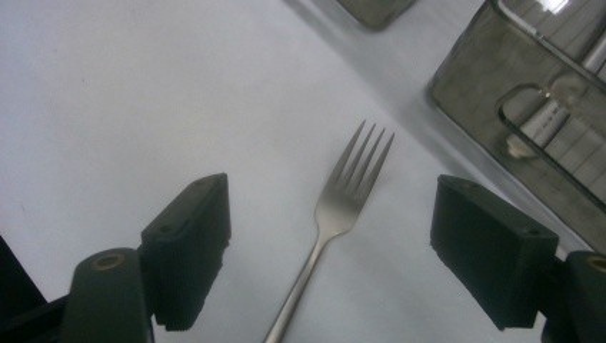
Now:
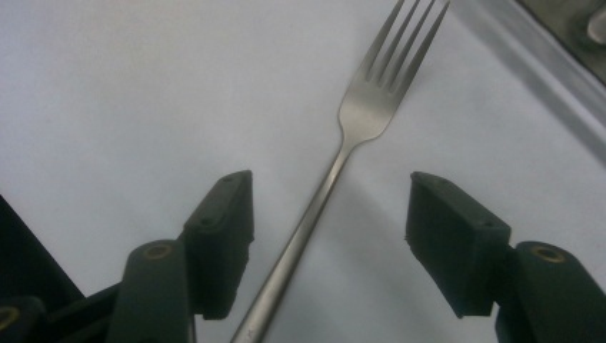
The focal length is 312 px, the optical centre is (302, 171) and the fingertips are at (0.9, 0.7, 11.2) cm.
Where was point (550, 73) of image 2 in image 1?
[485, 176]
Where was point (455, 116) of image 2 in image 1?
[410, 213]
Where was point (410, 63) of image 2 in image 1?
[371, 172]
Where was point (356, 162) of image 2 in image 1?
[330, 252]
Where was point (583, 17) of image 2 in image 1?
[503, 138]
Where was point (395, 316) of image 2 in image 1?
out of view
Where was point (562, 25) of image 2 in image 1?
[489, 141]
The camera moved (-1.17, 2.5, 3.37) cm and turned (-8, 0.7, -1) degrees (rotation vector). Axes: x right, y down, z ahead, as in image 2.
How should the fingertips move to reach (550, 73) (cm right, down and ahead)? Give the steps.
In image 1: (485, 176)
Lens distortion: small
Corrected for the turn = (485, 176) rotated by (8, -0.7, 1) degrees = (481, 136)
Shift in x = 481 - 550 = -69 px
Pixels from centre = 481 - 302 = 179 px
Depth = (focal length * move right - pixels from centre * move ahead) / shift = (312 * (-1.17) - 179 * 3.37) / (-69) = (-365.04 - 603.23) / (-69) = -968.27 / (-69) = 14.0 cm
Right of the camera: about 11.3 cm
Down from the camera: about -4.5 cm
Offset = (right, down, depth) - fingertips = (11.3, -4.5, 14.0) - (0.9, 0.7, 11.2) = (10.4, -5.2, 2.8) cm
Between the fingers? no
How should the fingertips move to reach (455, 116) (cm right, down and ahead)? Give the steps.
In image 1: (410, 213)
Lens distortion: small
Corrected for the turn = (410, 213) rotated by (8, -0.7, 1) degrees = (404, 171)
Shift in y = 171 - 116 = 55 px
Pixels from centre = 171 - 171 = 0 px
Depth = (focal length * move down - pixels from centre * move ahead) / shift = (312 * 2.5 - 0 * 3.37) / 55 = (780 - 0) / 55 = 780 / 55 = 14.2 cm
Right of the camera = (x - centre x) * depth / focal length = (455 - 302) * 14.2 / 312 = 7.0 cm
Down from the camera = (y - centre y) * depth / focal length = (116 - 171) * 14.2 / 312 = -2.5 cm
Offset = (right, down, depth) - fingertips = (7.0, -2.5, 14.2) - (0.9, 0.7, 11.2) = (6.1, -3.2, 3.0) cm
Between the fingers? no
